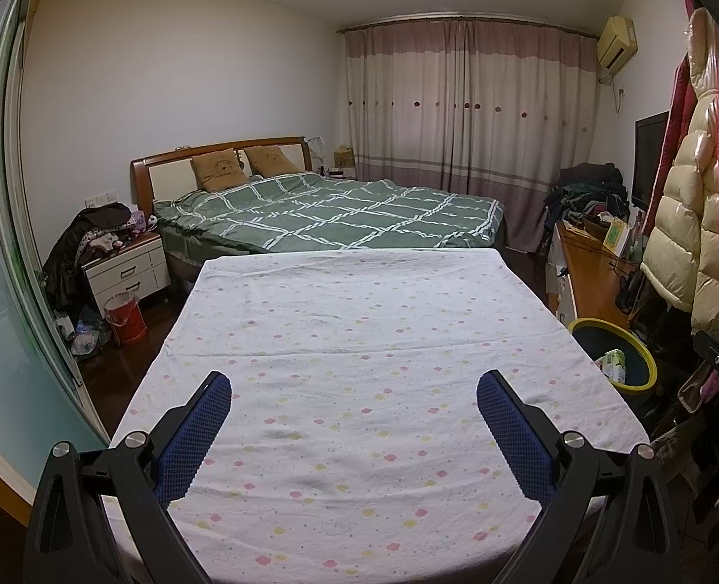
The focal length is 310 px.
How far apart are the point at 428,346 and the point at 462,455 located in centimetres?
16.9

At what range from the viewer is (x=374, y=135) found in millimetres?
3205

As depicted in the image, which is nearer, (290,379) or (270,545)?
(270,545)

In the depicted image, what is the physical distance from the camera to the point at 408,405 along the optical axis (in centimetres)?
30.4

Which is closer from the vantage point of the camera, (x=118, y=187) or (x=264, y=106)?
(x=118, y=187)

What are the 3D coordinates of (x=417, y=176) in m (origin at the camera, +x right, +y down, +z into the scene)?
(0.643, -1.280, 3.156)

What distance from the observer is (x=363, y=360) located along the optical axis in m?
0.366

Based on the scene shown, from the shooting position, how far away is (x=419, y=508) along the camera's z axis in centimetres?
20.0

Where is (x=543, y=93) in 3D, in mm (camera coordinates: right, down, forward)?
(1816, -1934, 2081)

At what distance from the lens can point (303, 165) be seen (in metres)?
3.028

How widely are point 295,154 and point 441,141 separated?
155.3cm

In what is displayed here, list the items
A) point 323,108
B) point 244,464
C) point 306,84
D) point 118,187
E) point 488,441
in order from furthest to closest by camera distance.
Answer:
point 323,108
point 306,84
point 118,187
point 488,441
point 244,464

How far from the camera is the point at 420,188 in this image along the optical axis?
2.367 meters

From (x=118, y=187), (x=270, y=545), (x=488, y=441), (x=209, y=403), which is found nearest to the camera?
(x=209, y=403)

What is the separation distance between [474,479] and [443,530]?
0.058 metres

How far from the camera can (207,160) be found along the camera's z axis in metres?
2.035

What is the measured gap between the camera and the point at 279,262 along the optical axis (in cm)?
58.6

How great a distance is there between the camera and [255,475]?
222mm

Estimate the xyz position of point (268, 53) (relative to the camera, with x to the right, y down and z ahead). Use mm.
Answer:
(-873, -2365, 2222)

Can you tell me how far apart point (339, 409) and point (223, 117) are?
2735mm

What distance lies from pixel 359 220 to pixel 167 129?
174.0 cm

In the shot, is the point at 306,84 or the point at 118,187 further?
the point at 306,84

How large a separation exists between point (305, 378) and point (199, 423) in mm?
261
